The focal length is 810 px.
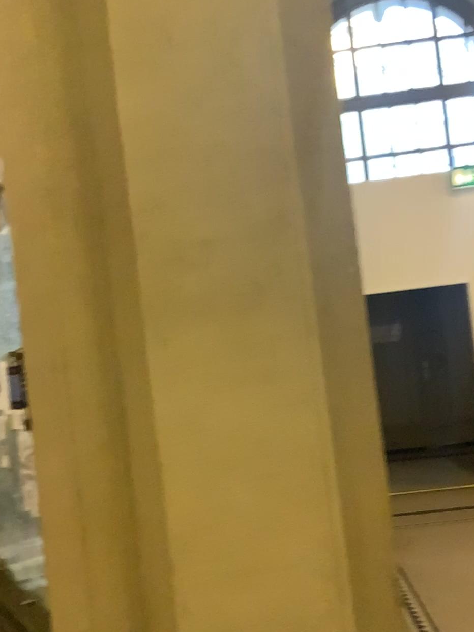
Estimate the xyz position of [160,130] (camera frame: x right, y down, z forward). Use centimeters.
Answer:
(-24, -59, 262)

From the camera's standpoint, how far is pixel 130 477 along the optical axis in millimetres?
2642

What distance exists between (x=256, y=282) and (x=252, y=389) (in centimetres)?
34

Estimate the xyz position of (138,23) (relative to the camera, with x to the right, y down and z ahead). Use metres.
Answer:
(-0.32, -0.94, 2.62)

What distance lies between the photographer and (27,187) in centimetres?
274

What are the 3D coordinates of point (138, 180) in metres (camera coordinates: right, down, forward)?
(-0.31, -0.43, 2.59)

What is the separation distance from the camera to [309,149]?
9.32 ft

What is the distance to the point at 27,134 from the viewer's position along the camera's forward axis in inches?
108

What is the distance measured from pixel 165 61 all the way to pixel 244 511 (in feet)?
4.80

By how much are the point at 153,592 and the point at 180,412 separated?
569 mm

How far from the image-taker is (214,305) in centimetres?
261

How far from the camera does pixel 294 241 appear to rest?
2.70 metres

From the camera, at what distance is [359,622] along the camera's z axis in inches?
109

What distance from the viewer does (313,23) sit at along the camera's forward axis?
2.93 m

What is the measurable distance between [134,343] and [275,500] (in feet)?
2.21

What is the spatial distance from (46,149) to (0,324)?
184 centimetres

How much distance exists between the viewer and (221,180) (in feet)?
8.65

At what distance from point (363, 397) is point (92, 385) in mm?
952
